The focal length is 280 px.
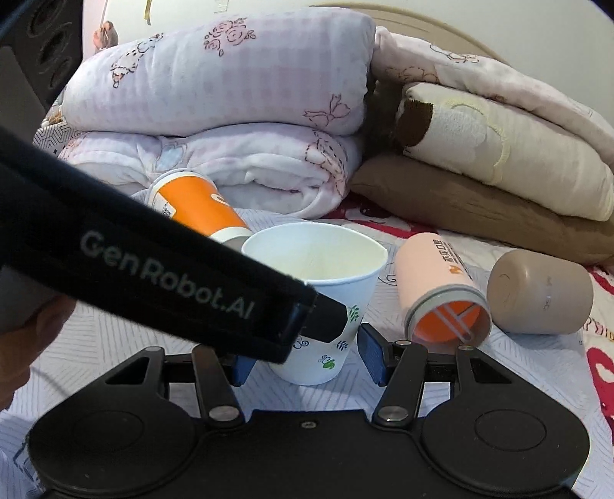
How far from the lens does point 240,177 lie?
0.384 meters

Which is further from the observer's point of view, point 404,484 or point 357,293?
point 357,293

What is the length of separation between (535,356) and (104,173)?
0.667 meters

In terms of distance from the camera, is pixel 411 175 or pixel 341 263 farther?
pixel 411 175

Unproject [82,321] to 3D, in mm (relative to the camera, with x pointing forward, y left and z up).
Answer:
(174, 179, -43)

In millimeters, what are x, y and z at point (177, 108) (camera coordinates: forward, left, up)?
(359, 200, 245)

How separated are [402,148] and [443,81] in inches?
5.86

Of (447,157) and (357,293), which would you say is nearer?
(357,293)

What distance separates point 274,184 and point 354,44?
0.229 m

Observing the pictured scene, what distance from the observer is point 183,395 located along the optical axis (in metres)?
0.131

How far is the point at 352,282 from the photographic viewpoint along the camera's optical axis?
0.350 ft

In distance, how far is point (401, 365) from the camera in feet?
0.269

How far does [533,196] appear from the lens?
38.5cm

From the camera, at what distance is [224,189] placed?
403 mm

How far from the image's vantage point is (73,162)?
399 mm

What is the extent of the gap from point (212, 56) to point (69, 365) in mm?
398

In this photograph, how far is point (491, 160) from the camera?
36.8 centimetres
